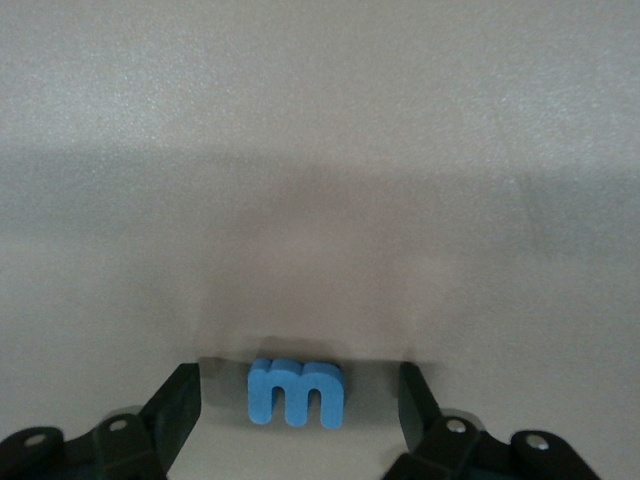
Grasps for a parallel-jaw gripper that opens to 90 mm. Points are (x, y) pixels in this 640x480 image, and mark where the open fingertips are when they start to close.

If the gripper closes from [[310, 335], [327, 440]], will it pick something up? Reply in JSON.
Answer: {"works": true}

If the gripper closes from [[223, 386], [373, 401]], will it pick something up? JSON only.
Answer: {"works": true}

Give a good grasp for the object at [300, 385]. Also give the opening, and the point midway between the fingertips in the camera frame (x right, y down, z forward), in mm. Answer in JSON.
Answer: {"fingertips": [[297, 335], [297, 440]], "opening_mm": 46, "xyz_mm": [-10, 56, 150]}

